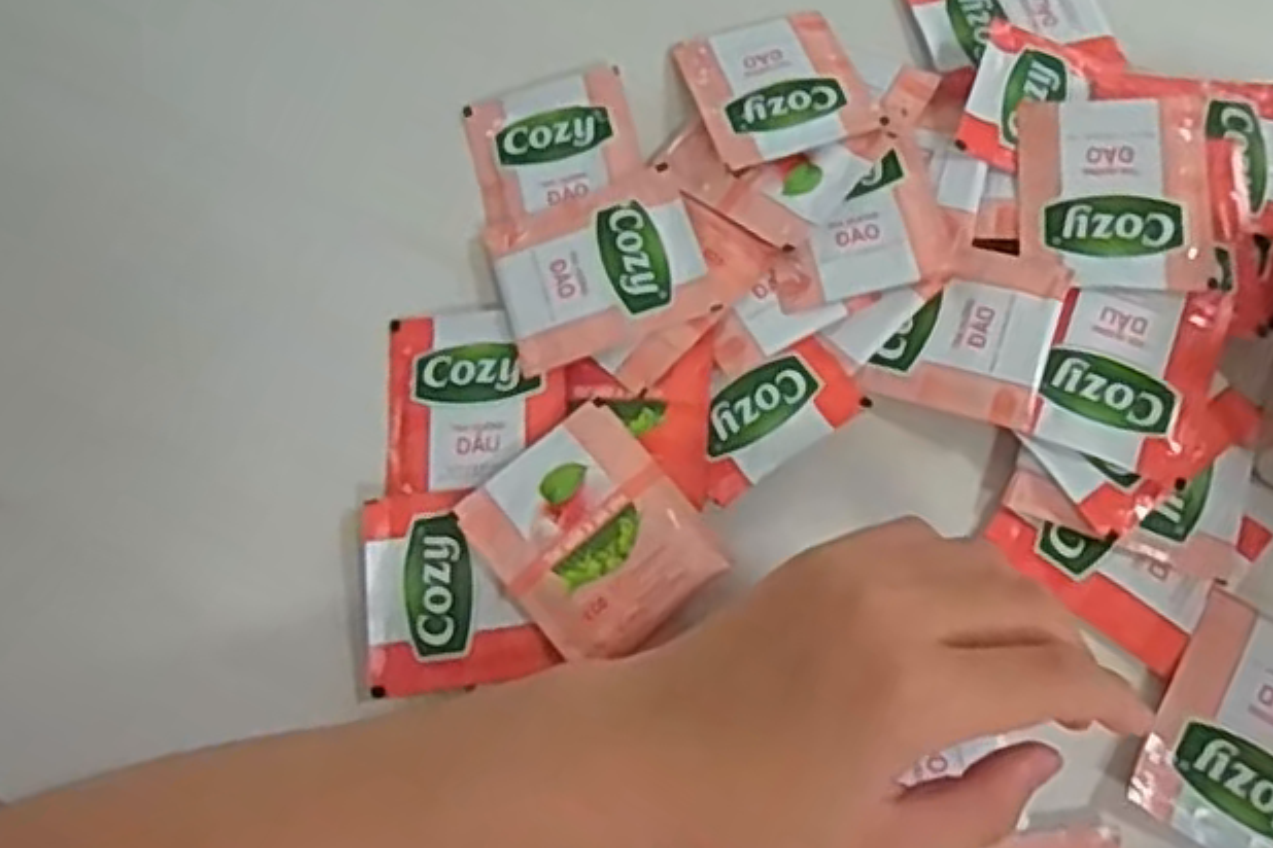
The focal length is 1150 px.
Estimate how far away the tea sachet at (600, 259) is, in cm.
43.0
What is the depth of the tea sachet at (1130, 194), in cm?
42.0
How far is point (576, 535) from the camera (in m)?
0.385
